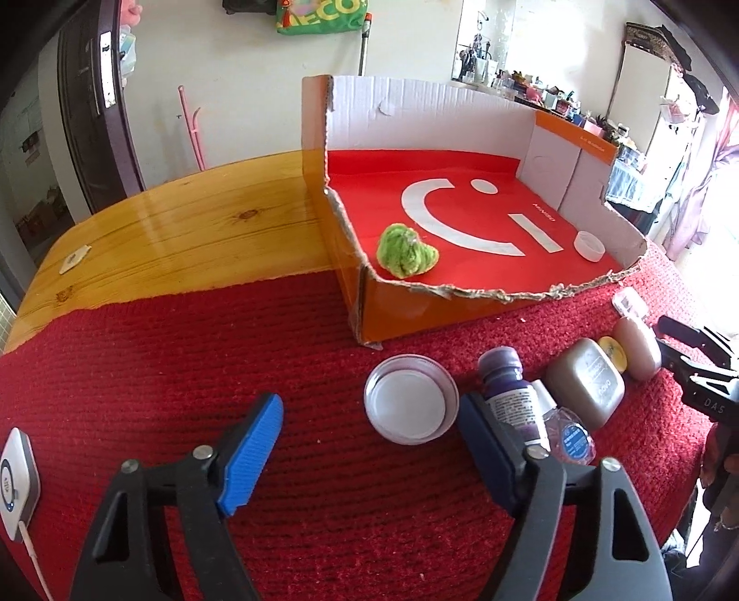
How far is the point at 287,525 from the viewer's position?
0.095m

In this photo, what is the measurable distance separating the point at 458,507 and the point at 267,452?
8.7cm

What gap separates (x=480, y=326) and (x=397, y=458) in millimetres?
95

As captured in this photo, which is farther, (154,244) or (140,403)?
(154,244)

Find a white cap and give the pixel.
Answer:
(589, 245)

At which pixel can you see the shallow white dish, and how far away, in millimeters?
[409, 405], 133 millimeters

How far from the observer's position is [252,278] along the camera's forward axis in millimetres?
184

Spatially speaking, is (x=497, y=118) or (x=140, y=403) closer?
(x=140, y=403)

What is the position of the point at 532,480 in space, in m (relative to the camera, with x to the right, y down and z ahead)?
(0.044, 0.044, 0.060)

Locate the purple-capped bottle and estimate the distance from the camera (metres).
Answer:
[506,386], 0.119 metres

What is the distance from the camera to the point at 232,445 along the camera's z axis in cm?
7.7

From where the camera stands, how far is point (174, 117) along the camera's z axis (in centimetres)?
70.3

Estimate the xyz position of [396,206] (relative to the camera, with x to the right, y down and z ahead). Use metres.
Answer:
(0.021, -0.098, 0.233)

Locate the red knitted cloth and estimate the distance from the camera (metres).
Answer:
(162, 370), 0.134 metres

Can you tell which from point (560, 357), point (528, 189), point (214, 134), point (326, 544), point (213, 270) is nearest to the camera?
point (326, 544)

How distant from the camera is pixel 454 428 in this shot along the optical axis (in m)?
0.128

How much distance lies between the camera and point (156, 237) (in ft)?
0.716

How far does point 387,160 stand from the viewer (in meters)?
0.272

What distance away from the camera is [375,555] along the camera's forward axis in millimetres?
89

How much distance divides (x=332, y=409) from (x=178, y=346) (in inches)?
4.14

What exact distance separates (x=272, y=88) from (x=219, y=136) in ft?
0.990
